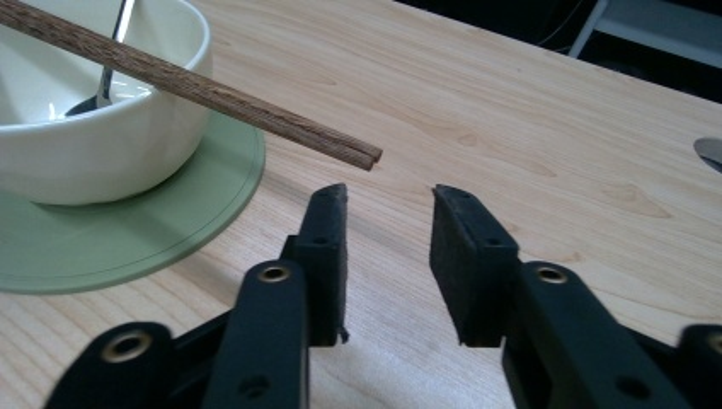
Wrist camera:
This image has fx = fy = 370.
Query: Which is at a greater distance from the camera, the spot at <462, 179> or the spot at <57, 40>?
Result: the spot at <462, 179>
Query: Depth of the spot at <567, 51> from the viewer?
Result: about 148.9 centimetres
Query: Tell me the distance between the camera and the spot at <712, 256>.
Result: about 19.9 centimetres
Query: camera to the spot at <406, 41> distance pls
Result: about 32.6 centimetres
Query: The spot at <406, 41> is how far from the spot at <712, 256>?
Result: about 26.1 centimetres
Query: Is the spot at <300, 157> less than 50 centimetres from the camera?
Result: yep
Query: Could you work out the distance between the spot at <668, 196> and the spot at <567, 51>?
Result: about 154.6 centimetres
